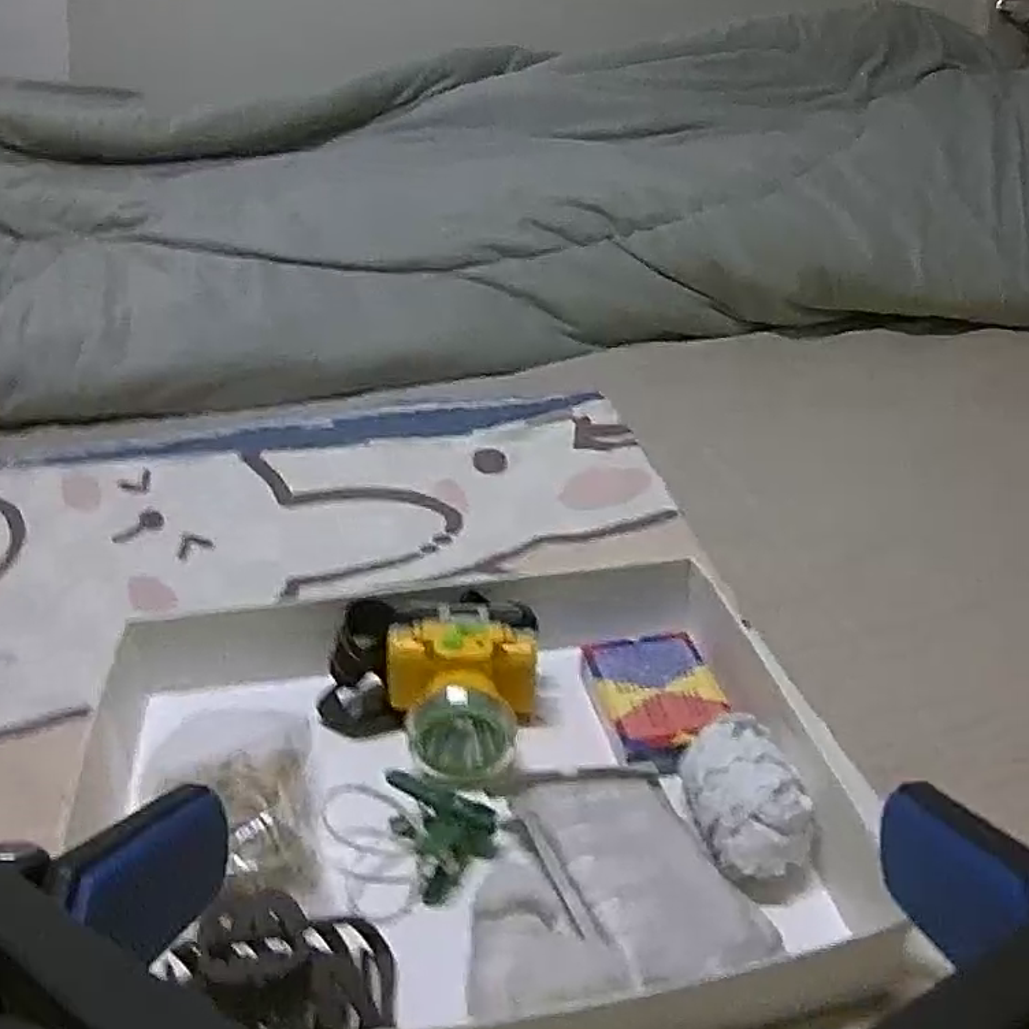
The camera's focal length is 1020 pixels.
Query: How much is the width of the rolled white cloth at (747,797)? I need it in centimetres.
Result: 4.9 cm
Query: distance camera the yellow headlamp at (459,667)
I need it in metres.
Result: 0.472 m
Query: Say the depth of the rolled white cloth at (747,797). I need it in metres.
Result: 0.403 m
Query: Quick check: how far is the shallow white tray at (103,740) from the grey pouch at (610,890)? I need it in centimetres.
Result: 24.4 cm
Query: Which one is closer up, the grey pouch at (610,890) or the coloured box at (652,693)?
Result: The grey pouch
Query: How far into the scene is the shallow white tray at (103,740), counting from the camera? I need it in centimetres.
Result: 43.8 cm
